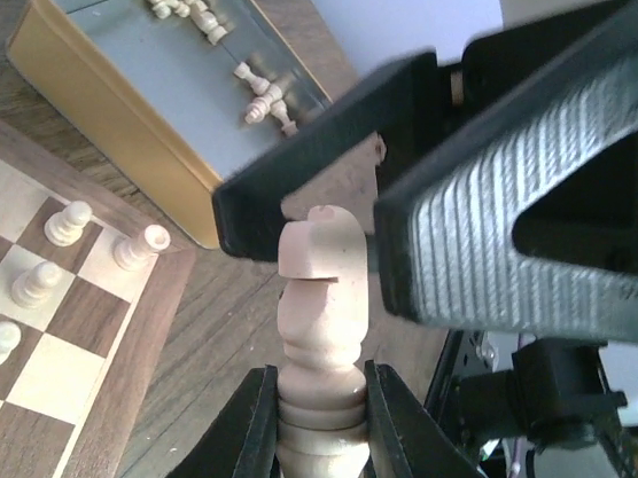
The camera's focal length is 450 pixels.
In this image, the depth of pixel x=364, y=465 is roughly 8 centimeters.
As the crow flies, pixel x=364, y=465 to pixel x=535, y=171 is 6 centimeters.
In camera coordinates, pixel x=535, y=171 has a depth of 5 centimeters.
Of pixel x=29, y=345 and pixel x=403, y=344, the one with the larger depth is pixel x=403, y=344.
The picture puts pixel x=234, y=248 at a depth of 9 centimeters.
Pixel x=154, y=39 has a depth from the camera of 35 centimeters.
